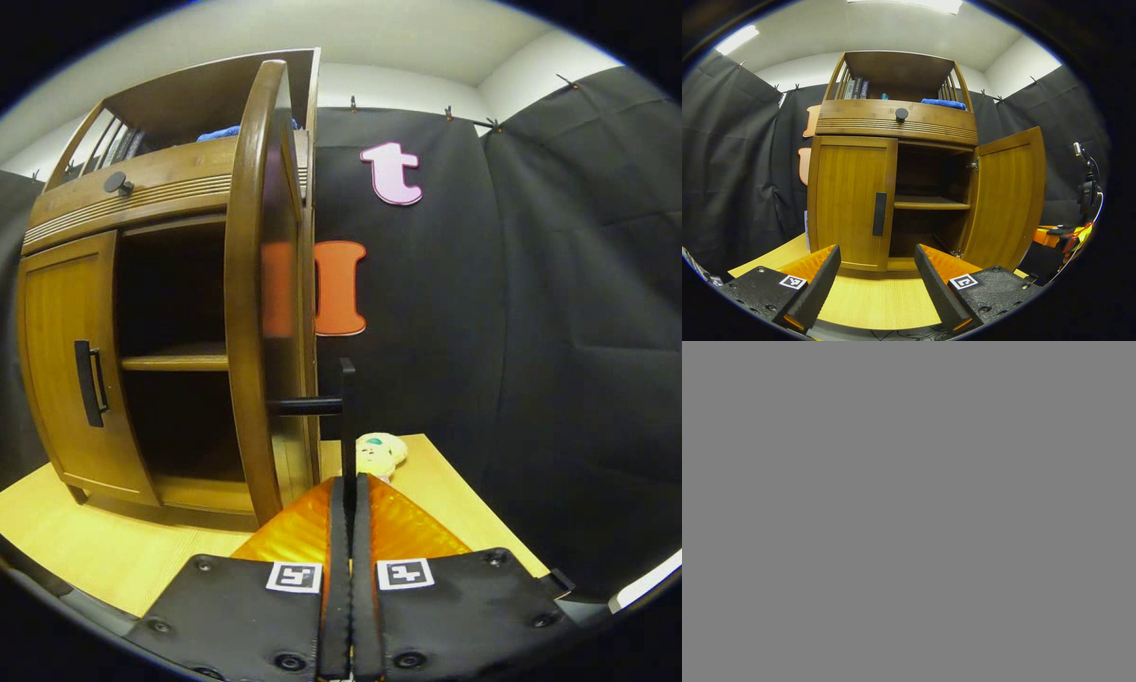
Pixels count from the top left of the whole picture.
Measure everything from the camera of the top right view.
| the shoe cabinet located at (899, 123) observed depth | 44.6 cm |
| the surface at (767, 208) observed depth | 68.0 cm |
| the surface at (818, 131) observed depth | 39.9 cm |
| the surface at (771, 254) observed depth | 35.5 cm |
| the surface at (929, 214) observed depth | 81.3 cm |
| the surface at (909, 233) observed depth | 78.9 cm |
